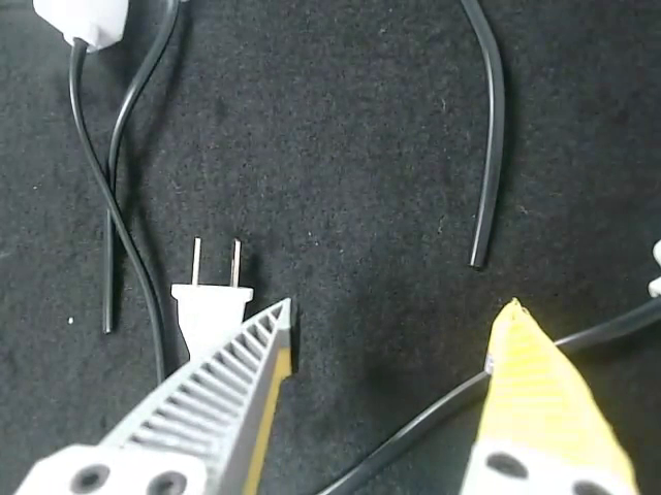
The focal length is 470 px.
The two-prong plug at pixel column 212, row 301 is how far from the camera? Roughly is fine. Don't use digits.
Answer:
Fourteen centimetres
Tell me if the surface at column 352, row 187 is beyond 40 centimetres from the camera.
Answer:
No
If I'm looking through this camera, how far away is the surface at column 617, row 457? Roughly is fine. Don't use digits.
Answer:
Seven centimetres
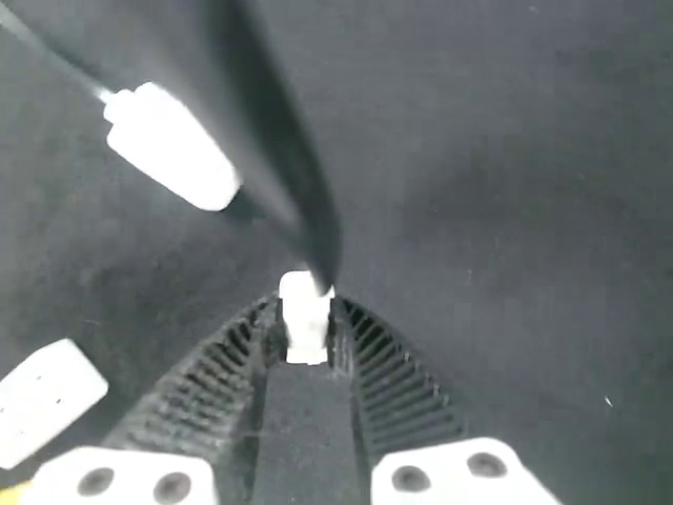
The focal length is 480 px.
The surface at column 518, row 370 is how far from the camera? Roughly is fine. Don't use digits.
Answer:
Twenty-one centimetres
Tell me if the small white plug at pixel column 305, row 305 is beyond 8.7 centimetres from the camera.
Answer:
Yes
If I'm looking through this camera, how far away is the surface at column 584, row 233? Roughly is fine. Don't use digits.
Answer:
Twenty centimetres
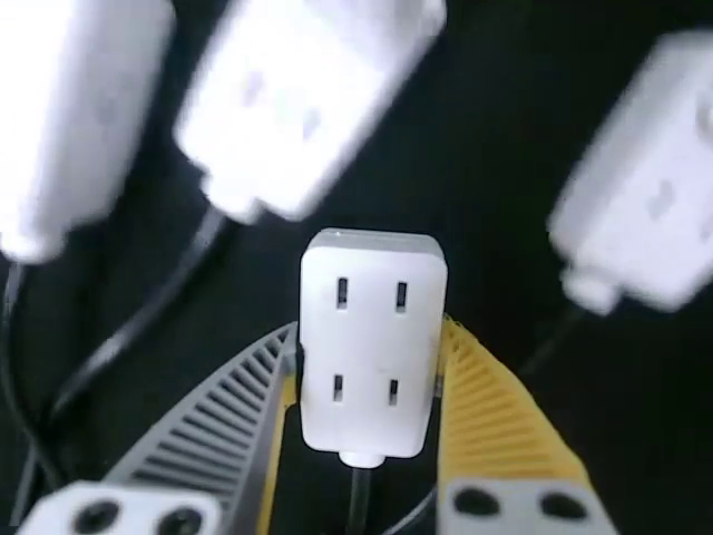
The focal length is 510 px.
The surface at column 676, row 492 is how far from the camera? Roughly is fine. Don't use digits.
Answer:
Fifteen centimetres
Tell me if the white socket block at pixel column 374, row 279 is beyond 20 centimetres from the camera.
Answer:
No
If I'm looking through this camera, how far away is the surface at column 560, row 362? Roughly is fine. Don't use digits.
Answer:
Thirteen centimetres
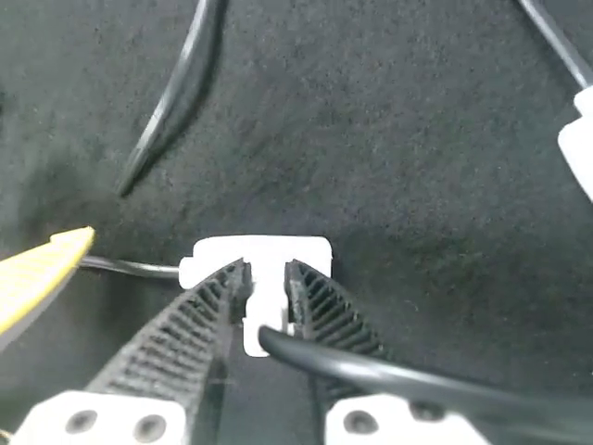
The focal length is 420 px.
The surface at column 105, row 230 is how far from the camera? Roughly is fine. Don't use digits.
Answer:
Eighteen centimetres
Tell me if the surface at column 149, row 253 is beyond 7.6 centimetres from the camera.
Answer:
Yes
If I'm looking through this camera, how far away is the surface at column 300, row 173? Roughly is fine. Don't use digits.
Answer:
Seventeen centimetres
